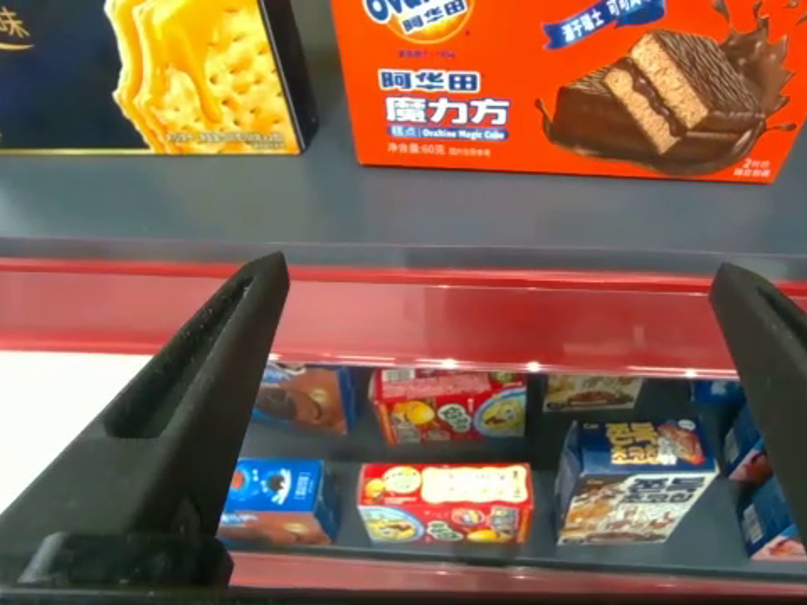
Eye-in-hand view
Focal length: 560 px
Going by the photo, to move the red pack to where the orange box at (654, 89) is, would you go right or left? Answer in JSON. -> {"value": "right"}
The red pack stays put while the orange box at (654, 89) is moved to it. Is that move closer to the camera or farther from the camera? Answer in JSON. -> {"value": "farther"}
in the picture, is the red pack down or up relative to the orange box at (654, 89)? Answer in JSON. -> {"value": "down"}
